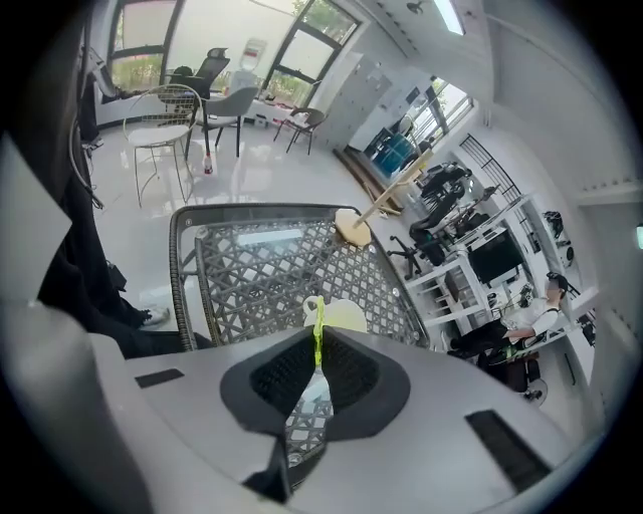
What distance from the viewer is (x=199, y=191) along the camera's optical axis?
99.6cm

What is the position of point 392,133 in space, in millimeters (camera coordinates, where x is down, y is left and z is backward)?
(-2858, -1678, -2844)

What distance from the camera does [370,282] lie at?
433mm

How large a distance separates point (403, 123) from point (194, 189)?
14.799 ft

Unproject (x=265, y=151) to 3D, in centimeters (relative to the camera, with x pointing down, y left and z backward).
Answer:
(-131.4, 72.0, -166.7)

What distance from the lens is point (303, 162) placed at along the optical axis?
1920 millimetres

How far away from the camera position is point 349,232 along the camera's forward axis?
474 millimetres

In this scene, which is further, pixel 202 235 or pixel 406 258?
pixel 406 258

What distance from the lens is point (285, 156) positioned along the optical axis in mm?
1800

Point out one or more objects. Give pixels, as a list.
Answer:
- stick (318, 323)

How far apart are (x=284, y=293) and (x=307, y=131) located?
7.010 ft

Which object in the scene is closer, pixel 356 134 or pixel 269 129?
pixel 269 129

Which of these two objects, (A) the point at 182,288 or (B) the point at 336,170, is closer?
(A) the point at 182,288

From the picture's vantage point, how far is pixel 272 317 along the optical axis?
0.840 feet

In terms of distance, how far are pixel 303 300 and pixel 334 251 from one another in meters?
0.17

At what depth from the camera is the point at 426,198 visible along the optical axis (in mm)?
3385

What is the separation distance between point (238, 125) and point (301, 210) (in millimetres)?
1429

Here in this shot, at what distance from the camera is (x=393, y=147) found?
280.4 centimetres
